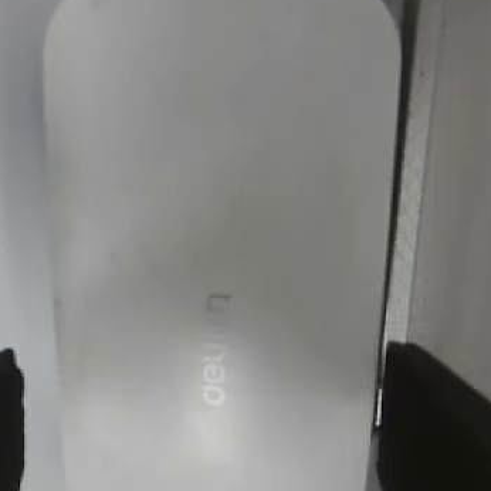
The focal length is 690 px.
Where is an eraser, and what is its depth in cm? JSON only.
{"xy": [223, 277], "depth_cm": 12.7}
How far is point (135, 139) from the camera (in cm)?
12.2
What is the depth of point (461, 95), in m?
0.155
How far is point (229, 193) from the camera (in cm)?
12.3
